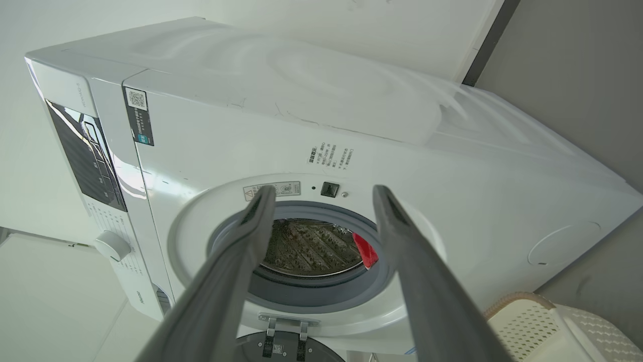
Could you estimate how far the white dial is from the camera? In millimetres, please. 398 millimeters
Wider than 30 millimeters? I mean the white dial. Reply YES or NO. YES
